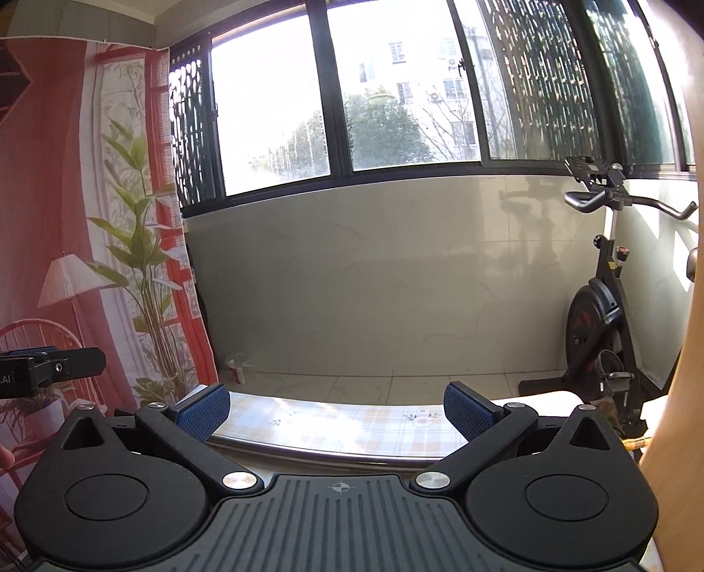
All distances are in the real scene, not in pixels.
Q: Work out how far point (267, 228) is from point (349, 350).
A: Just about 77.4 centimetres.
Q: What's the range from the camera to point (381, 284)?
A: Close to 157.5 centimetres.
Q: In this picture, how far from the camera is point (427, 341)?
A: 159.4 centimetres, roughly.
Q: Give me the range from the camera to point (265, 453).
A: 53.5 centimetres from the camera.
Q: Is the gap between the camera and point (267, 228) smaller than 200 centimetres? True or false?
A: True.
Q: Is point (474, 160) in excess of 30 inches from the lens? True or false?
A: True.
